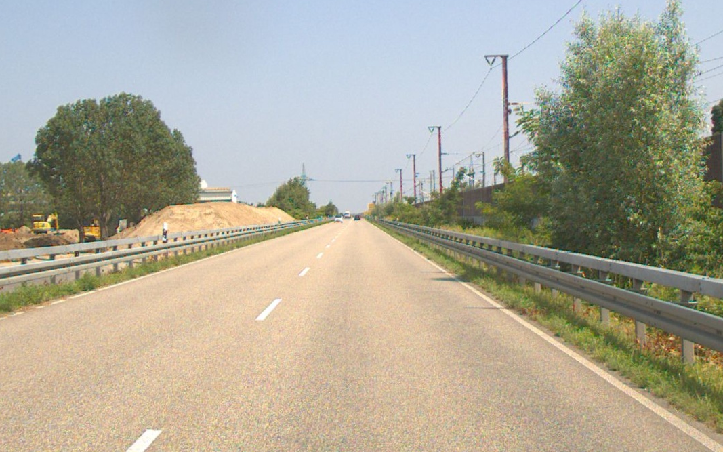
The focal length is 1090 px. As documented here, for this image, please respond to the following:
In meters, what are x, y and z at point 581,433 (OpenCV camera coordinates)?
(1.55, 1.39, 7.68)

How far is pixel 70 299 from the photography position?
19.5m

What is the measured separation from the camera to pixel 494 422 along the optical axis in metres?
8.11

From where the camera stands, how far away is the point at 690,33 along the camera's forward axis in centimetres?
2349

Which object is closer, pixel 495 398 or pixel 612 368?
pixel 495 398

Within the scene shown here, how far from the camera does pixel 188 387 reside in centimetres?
972

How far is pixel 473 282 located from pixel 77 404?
637 inches

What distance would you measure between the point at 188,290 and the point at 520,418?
14.0 m

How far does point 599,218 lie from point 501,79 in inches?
2060

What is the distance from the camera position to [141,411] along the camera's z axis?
8.45 metres

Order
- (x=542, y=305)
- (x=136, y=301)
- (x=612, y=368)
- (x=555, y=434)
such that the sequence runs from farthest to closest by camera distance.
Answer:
(x=136, y=301)
(x=542, y=305)
(x=612, y=368)
(x=555, y=434)

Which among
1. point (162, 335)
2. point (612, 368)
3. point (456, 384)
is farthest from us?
point (162, 335)

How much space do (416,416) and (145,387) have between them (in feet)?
8.93

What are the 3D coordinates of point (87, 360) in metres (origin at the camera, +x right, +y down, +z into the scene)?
(-2.85, 1.33, 11.47)

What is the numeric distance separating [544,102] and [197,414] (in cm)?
1834

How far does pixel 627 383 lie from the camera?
997cm

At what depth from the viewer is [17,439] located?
24.6ft

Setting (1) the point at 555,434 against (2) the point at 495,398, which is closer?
(1) the point at 555,434

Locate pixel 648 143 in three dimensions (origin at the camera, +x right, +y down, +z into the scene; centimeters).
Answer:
(612, -167, 2318)

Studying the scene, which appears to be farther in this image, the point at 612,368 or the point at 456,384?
the point at 612,368

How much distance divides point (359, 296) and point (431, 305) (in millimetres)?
1995

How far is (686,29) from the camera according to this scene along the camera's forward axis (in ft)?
77.3

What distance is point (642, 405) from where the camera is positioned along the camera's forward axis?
882cm
